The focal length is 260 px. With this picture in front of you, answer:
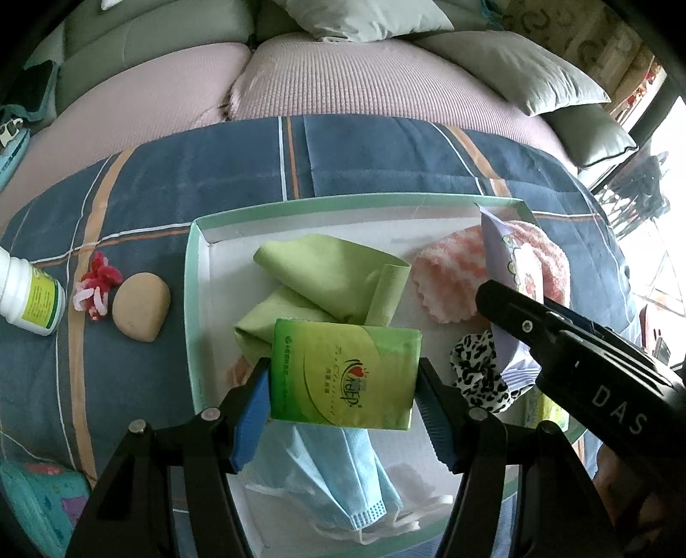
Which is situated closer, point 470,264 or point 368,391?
point 368,391

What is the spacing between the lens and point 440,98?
312 millimetres

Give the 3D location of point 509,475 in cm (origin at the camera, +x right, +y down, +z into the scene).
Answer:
(13.2, 14.1, 13.8)

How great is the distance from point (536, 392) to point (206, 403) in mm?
224

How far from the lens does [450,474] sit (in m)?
0.139

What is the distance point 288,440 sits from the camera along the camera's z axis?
0.114 m

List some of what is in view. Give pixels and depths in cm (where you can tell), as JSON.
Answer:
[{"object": "green-rimmed white tray", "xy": [195, 266], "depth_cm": 14.7}, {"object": "red-and-white pipe-cleaner knot", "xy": [97, 286]}, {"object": "green tissue pack", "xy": [345, 378], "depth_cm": 10.1}, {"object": "white pill bottle", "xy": [30, 296]}, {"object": "pink-and-white fluffy sock", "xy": [455, 266], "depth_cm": 16.5}, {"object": "blue face mask", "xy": [339, 477], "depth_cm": 10.4}]

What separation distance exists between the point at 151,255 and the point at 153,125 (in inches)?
10.05

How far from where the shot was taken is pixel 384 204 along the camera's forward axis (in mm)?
181

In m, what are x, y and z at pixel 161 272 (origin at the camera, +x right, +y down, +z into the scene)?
(-0.133, -0.017, 0.161)

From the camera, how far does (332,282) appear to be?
0.138m

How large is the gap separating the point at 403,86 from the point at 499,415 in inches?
17.42

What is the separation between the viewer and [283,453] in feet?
0.367

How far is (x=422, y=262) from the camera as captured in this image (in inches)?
6.93

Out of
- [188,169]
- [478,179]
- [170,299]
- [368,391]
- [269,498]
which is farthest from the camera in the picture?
[478,179]

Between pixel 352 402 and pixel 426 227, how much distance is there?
0.500 ft

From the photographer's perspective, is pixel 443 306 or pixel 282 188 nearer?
pixel 443 306

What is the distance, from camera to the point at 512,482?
13.6cm
